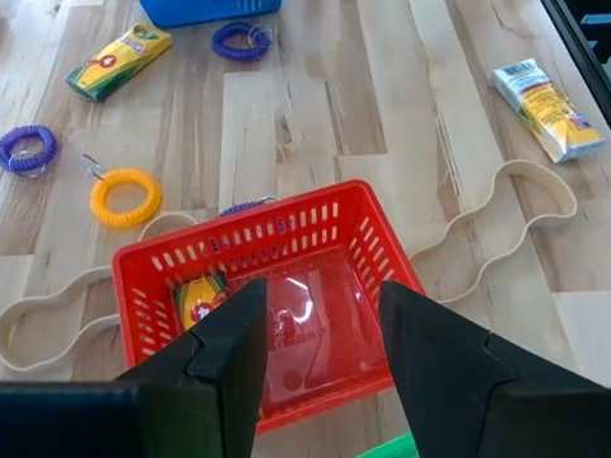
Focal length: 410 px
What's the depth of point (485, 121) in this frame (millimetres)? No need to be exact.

346 mm

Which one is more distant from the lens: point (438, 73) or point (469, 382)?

point (438, 73)

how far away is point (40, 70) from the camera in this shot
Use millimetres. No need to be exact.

375 mm

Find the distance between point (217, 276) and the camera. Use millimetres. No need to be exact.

258 mm

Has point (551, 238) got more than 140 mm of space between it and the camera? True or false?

true

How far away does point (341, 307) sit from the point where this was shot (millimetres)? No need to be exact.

267 mm

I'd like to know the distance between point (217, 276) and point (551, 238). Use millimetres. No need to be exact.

232 mm

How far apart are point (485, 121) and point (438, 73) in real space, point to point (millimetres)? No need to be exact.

65 mm

